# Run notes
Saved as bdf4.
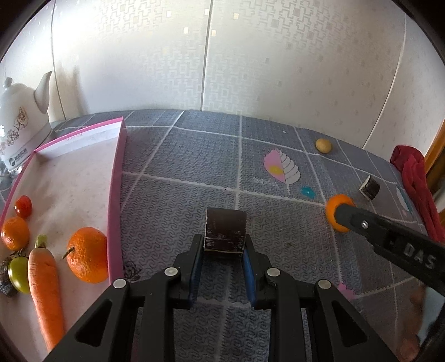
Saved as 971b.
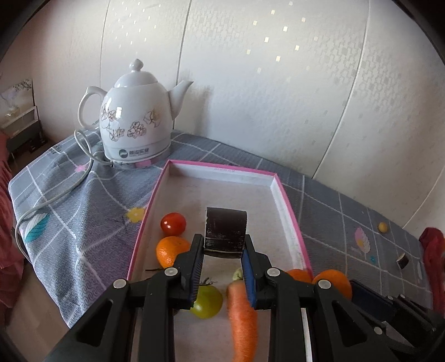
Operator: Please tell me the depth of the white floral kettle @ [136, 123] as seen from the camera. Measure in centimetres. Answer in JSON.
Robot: {"value_cm": 23.9}
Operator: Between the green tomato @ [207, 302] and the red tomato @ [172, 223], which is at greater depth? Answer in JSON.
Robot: {"value": "red tomato"}
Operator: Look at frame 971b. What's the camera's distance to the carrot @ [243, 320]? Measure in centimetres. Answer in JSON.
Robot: {"value_cm": 12.1}
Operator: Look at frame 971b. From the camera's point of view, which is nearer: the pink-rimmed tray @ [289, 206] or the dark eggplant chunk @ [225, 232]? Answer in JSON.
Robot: {"value": "dark eggplant chunk"}
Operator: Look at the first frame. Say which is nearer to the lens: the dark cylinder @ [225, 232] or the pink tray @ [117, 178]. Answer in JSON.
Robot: {"value": "dark cylinder"}
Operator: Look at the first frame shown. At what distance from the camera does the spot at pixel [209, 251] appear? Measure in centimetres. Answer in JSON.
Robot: {"value_cm": 10.5}
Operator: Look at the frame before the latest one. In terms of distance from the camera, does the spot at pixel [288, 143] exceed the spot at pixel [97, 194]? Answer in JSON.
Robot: {"value": true}
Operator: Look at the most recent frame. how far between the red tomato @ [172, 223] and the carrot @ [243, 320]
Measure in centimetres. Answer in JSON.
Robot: {"value_cm": 13.0}
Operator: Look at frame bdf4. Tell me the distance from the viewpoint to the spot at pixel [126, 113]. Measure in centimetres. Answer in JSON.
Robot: {"value_cm": 27.3}
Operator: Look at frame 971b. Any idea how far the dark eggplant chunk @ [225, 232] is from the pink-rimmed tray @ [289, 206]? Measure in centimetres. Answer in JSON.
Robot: {"value_cm": 16.6}
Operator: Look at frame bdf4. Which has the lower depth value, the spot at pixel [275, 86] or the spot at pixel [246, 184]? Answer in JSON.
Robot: {"value": "spot at pixel [246, 184]"}
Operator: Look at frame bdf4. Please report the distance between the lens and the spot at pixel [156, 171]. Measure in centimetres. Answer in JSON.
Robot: {"value_cm": 17.8}
